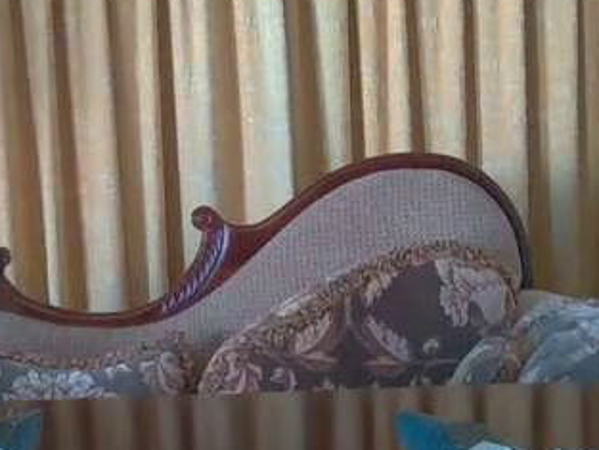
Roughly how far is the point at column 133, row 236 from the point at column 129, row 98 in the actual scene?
0.45 metres
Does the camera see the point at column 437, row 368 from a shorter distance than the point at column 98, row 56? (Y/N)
Y
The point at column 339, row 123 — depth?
2.51 metres
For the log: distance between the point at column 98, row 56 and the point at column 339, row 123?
0.82 metres
